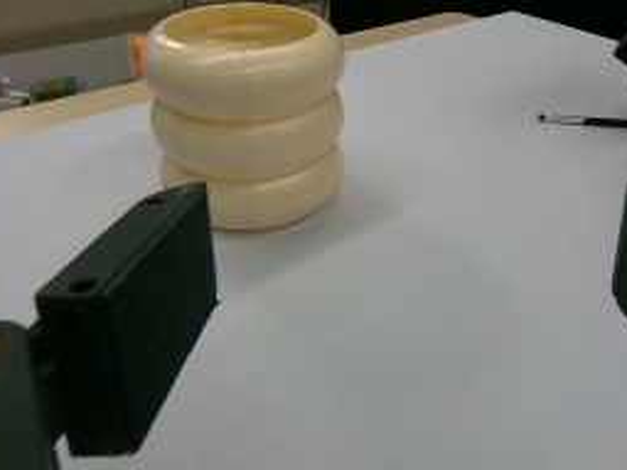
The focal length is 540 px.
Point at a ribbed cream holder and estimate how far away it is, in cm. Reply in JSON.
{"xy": [242, 57], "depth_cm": 23.8}
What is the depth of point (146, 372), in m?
0.073
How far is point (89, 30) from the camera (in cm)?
158.2
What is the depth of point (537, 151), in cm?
37.9
